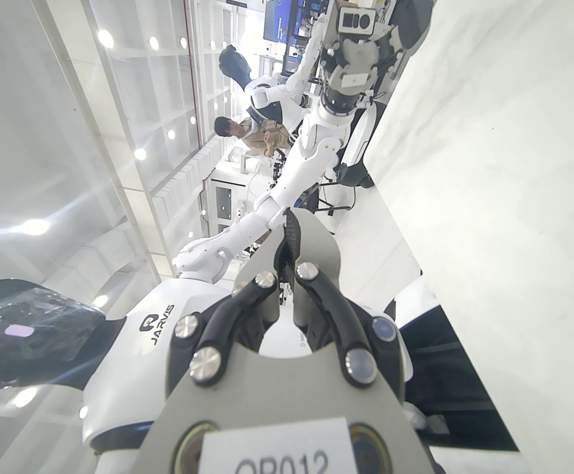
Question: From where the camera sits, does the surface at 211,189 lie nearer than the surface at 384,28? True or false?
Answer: False.

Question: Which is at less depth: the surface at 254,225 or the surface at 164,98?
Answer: The surface at 254,225.

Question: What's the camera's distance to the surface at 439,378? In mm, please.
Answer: 643 millimeters.

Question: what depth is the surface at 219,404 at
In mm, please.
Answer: 53 millimeters.

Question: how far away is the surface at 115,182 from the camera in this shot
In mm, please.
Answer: 3400 millimeters.

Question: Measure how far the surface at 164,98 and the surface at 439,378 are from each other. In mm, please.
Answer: 5379 millimeters.

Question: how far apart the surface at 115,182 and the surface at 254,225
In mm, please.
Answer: 4158 millimeters.

